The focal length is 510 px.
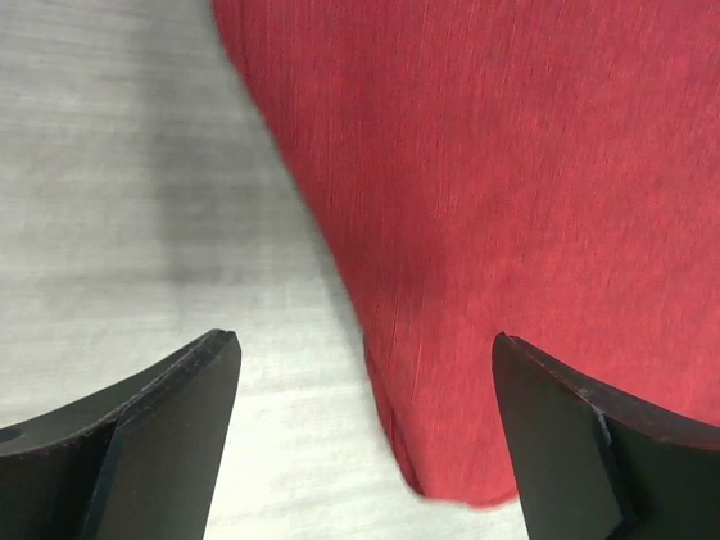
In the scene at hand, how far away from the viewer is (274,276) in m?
0.180

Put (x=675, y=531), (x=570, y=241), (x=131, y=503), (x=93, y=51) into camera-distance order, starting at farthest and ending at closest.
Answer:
(x=570, y=241)
(x=93, y=51)
(x=131, y=503)
(x=675, y=531)

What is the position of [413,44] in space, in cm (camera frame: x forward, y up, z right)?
(16.6, 7.4, 1.8)

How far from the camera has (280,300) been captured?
18.4 cm

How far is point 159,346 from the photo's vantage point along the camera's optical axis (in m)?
0.175

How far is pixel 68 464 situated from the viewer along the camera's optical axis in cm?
6.6

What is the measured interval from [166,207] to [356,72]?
7.4cm

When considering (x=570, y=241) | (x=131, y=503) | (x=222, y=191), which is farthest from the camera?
(x=570, y=241)

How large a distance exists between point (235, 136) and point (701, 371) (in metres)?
0.292

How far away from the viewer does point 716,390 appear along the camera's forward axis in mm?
301

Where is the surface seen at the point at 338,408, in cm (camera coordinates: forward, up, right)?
(21.0, -5.8, -0.9)

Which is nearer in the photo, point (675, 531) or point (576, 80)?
point (675, 531)

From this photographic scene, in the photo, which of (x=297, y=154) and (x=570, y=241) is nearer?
(x=297, y=154)

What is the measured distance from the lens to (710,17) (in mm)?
200

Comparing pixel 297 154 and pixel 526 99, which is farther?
pixel 526 99

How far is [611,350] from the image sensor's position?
0.254 meters

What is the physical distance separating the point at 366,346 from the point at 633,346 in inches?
6.02

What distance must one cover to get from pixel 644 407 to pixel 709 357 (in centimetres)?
25.2

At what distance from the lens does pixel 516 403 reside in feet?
0.405

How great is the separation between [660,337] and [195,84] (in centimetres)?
25.6

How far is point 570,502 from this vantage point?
90 millimetres

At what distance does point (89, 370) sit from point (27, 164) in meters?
0.068

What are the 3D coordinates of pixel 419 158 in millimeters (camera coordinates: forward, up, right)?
(180, 40, 21)
